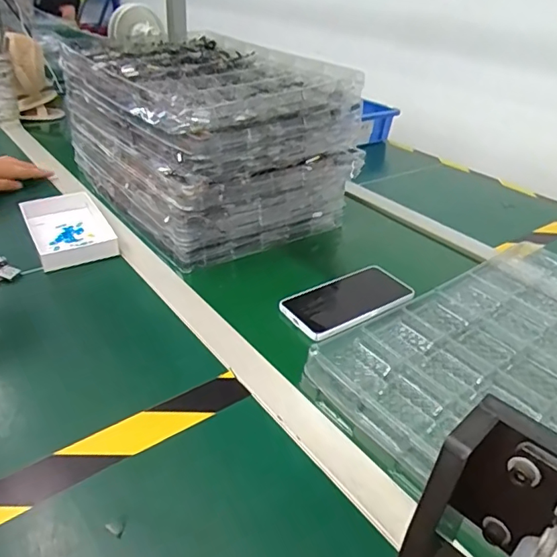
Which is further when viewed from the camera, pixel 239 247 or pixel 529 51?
pixel 529 51

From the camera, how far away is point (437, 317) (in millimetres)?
577

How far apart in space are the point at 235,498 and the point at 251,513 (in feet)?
0.055

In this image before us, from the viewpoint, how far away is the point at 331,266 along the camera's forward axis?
0.808m

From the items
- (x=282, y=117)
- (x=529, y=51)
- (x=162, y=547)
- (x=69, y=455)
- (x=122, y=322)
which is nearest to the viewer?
(x=162, y=547)

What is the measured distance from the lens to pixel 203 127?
24.11 inches

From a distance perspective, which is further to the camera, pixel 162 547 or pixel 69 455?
pixel 69 455

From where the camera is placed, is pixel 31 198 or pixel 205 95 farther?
pixel 31 198

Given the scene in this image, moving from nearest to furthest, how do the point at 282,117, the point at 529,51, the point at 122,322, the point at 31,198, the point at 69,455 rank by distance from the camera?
1. the point at 69,455
2. the point at 122,322
3. the point at 282,117
4. the point at 31,198
5. the point at 529,51

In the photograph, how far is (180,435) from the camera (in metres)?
0.428

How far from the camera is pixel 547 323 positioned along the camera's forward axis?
58.7 cm

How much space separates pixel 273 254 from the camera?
74.0cm

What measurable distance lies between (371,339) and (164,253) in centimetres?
32.2

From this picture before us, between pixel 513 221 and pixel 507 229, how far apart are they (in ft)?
0.074

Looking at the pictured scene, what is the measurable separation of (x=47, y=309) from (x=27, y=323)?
1.10 inches

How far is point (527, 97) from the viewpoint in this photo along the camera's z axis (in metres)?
1.830

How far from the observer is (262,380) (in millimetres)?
498

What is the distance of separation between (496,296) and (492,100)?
1.534 meters

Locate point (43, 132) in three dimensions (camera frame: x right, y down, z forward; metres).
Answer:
(-0.545, -0.339, 1.148)

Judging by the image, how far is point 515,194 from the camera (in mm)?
1021

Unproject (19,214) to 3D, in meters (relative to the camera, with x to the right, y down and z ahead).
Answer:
(-0.350, -0.087, 0.667)

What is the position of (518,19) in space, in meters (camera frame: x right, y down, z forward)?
(0.811, -0.874, 1.665)

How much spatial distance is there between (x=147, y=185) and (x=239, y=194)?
0.132m
